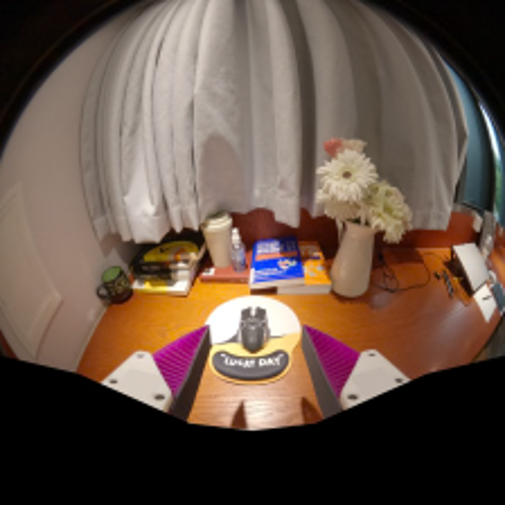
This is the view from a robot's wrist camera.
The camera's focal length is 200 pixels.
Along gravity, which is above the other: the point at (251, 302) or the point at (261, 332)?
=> point at (261, 332)
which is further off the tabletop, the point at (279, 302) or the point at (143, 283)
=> point at (143, 283)
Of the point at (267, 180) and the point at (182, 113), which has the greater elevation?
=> point at (182, 113)
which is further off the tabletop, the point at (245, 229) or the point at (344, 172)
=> point at (344, 172)
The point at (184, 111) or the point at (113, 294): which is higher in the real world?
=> point at (184, 111)
